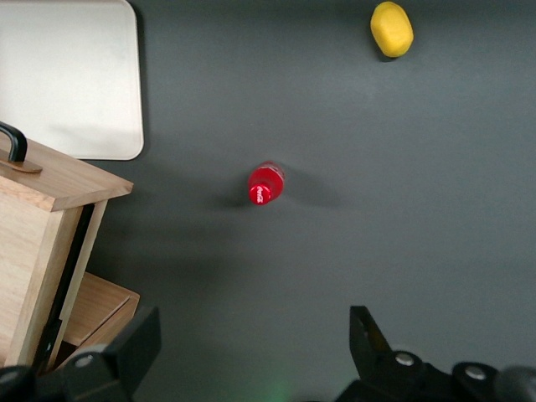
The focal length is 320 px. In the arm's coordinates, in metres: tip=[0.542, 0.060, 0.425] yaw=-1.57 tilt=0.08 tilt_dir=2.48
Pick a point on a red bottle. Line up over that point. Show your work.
Red bottle: pixel (265, 184)
Going straight down, the gripper lands at: (279, 183)
Offset right in the picture: about -0.013 m
Offset up in the picture: about 0.025 m
Picture right, in the arm's axes = (cos(yaw), sin(yaw)) = (cos(-1.57), sin(-1.57)) = (0.001, -1.000)
Picture up, in the arm's axes = (-sin(yaw), cos(yaw)) = (1.000, 0.001)
Move = offset right * picture right + offset up * picture up = -0.013 * (0.001, -1.000) + 0.025 * (1.000, 0.001) = (0.025, 0.013) m
Goal = tip + move = (0.542, 0.060) + (0.025, 0.013) = (0.567, 0.073) m
Distance to move = sqrt(0.025^2 + 0.013^2) = 0.028 m
Lined up to begin with (within 0.02 m)? 0.028 >= 0.02, so no
